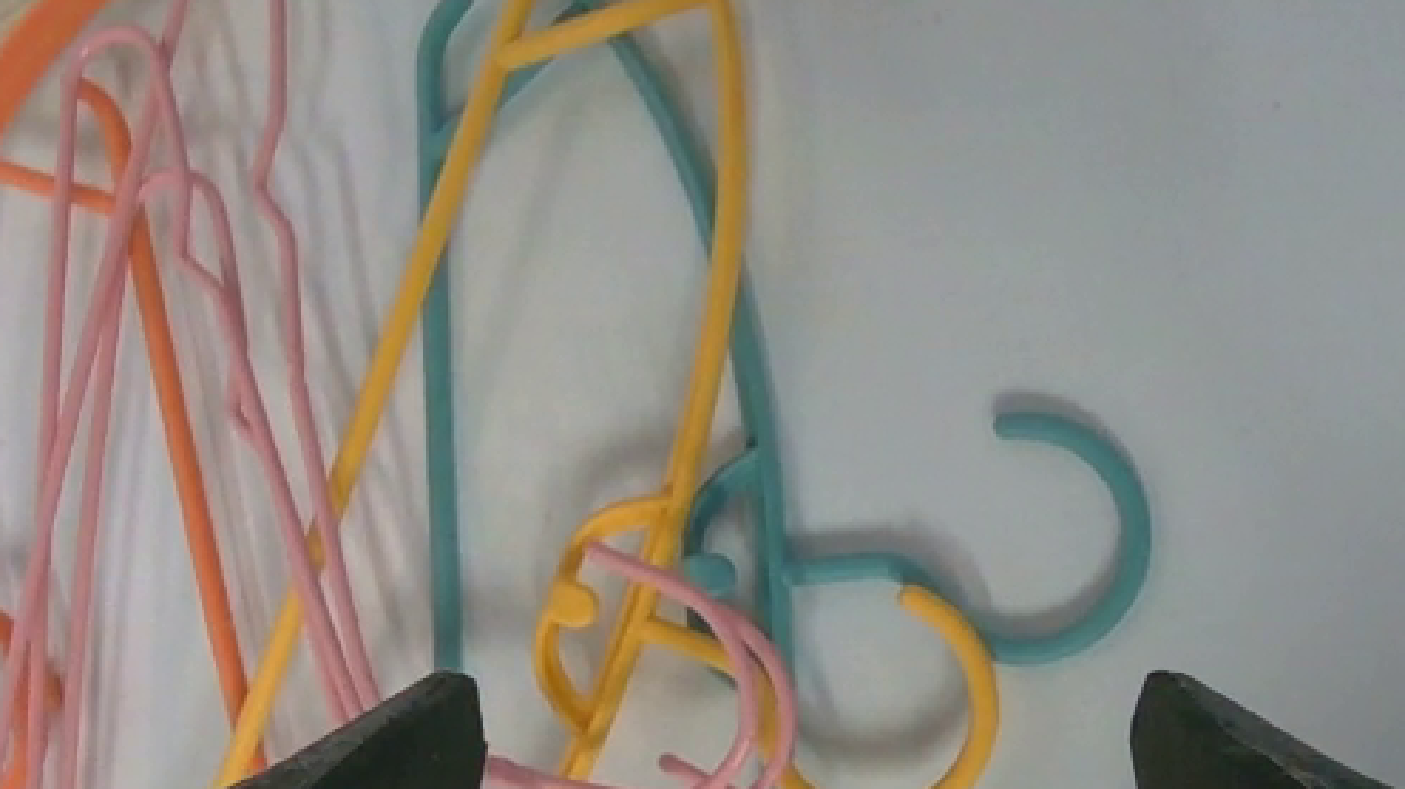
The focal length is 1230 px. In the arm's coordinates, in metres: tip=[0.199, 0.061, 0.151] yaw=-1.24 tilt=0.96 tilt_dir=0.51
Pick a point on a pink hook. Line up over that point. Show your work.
Pink hook: pixel (753, 733)
Going straight down, the gripper lands at: (954, 655)
Offset right in the image ≈ -0.047 m
Offset up in the image ≈ -0.019 m
Image right, in the arm's axes = (cos(yaw), sin(yaw)) = (cos(-1.24), sin(-1.24)) = (0.325, -0.946)
Image up, in the arm's axes = (-sin(yaw), cos(yaw)) = (0.946, 0.325)
Move = offset right × image right + offset up × image up = -0.047 × (0.325, -0.946) + (-0.019) × (0.946, 0.325) = (-0.033, 0.038) m
Goal = tip + move = (0.199, 0.061) + (-0.033, 0.038) = (0.166, 0.099) m
Length of the move = √((-0.033)² + 0.038²) = 0.050 m
Lined up before the move (within 0.02 m)? 0.050 ≥ 0.02, so no
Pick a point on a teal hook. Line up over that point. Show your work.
Teal hook: pixel (1136, 526)
Going straight down, the gripper lands at: (954, 655)
Offset right in the image ≈ 0.042 m
Offset up in the image ≈ 0.029 m
Image right, in the arm's axes = (cos(yaw), sin(yaw)) = (cos(-1.24), sin(-1.24)) = (0.325, -0.946)
Image up, in the arm's axes = (-sin(yaw), cos(yaw)) = (0.946, 0.325)
Move = offset right × image right + offset up × image up = 0.042 × (0.325, -0.946) + 0.029 × (0.946, 0.325) = (0.041, -0.030) m
Goal = tip + move = (0.199, 0.061) + (0.041, -0.030) = (0.240, 0.031) m
Length of the move = √(0.041² + (-0.030)²) = 0.051 m
Lined up before the move (within 0.02 m)? 0.051 ≥ 0.02, so no
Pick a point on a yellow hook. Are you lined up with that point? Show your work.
Yellow hook: pixel (989, 716)
Going straight down, the gripper lands at: (954, 655)
Offset right in the image ≈ 0.008 m
Offset up in the image ≈ -0.013 m
Image right, in the arm's axes = (cos(yaw), sin(yaw)) = (cos(-1.24), sin(-1.24)) = (0.325, -0.946)
Image up, in the arm's axes = (-sin(yaw), cos(yaw)) = (0.946, 0.325)
Move = offset right × image right + offset up × image up = 0.008 × (0.325, -0.946) + (-0.013) × (0.946, 0.325) = (-0.010, -0.012) m
Goal = tip + move = (0.199, 0.061) + (-0.010, -0.012) = (0.189, 0.049) m
Length of the move = √((-0.010)² + (-0.012)²) = 0.016 m
Lined up (within 0.02 m)? 0.016 < 0.02, so yes
